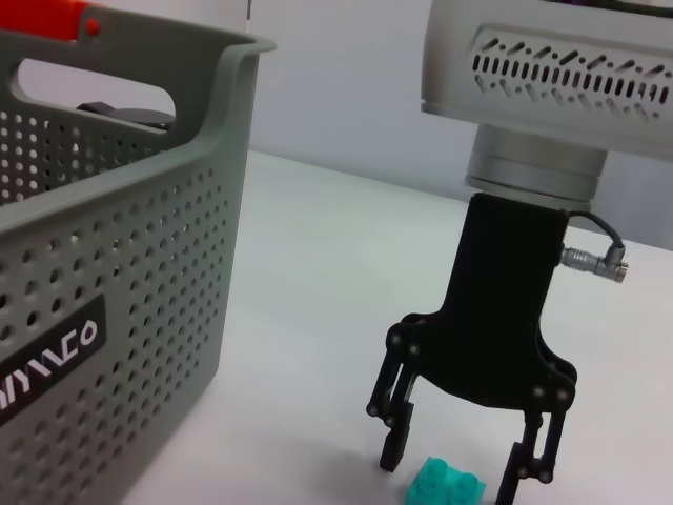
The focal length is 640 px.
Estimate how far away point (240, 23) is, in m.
0.812
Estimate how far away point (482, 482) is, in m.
0.326
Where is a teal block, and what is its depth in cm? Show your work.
Location: (440, 484)
Edges: (413, 481), (480, 481)
Span in the image = 480 − 413 = 67 px
Actual span ≈ 3.4 cm
Distance = focal length × actual span ÷ span in the image = 640 × 3.4 ÷ 67 = 32.5 cm
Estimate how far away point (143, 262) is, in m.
0.245
